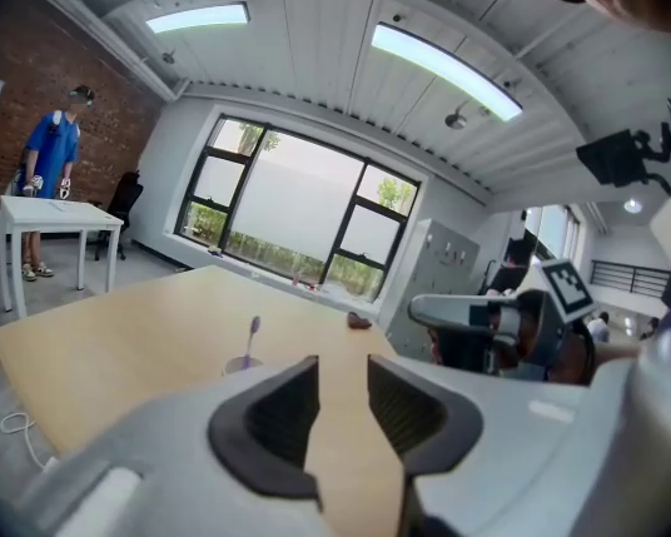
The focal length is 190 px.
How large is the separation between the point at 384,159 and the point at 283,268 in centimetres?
216.9

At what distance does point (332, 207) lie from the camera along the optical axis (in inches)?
104.73

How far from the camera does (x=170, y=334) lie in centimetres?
35.1

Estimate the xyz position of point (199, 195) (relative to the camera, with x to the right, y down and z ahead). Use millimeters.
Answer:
(-2137, -1139, 2473)

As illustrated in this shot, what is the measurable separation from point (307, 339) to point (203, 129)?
130.55 inches

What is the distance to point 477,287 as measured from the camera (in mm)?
2675

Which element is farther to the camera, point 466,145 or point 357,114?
point 357,114

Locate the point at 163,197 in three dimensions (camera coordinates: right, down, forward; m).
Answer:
(-2.547, -1.049, 2.106)

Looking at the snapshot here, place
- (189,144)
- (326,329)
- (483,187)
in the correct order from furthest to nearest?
1. (483,187)
2. (189,144)
3. (326,329)

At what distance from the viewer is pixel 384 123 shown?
80.82 inches

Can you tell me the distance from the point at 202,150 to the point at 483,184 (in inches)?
174.79

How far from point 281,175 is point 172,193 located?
1.66m

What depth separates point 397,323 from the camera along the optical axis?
2.23 m

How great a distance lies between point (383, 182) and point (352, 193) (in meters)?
0.53

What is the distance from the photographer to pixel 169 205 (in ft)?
7.02

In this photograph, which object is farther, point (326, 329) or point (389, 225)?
point (389, 225)

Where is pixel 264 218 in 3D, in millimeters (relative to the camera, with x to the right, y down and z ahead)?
(-1036, -734, 2611)

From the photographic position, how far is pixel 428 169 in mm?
2388

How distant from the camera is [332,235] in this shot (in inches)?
106.96

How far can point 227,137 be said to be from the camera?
2409 mm

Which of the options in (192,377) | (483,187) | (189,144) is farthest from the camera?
(483,187)

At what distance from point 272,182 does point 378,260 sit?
1.99m

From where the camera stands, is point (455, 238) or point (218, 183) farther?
point (218, 183)
